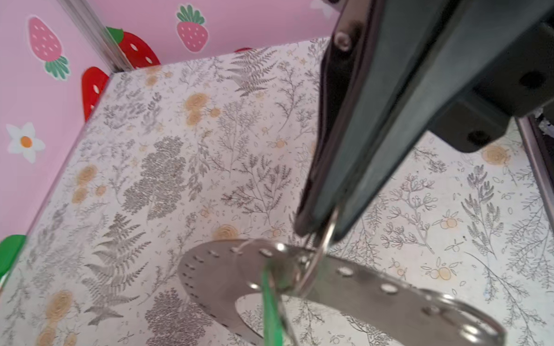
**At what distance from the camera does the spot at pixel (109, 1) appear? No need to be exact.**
roughly 679 mm

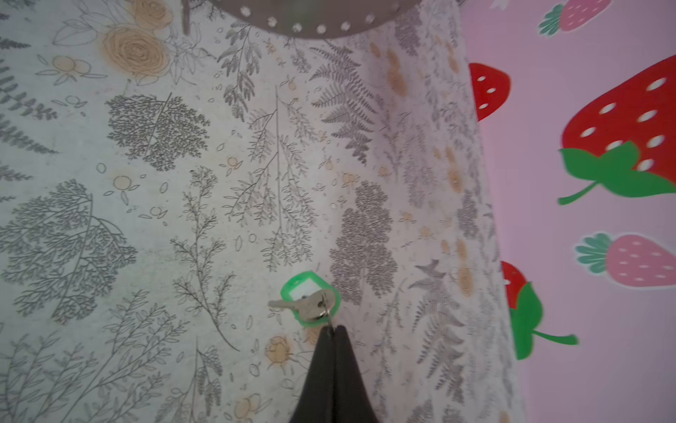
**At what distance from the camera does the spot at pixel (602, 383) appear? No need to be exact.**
roughly 315 mm

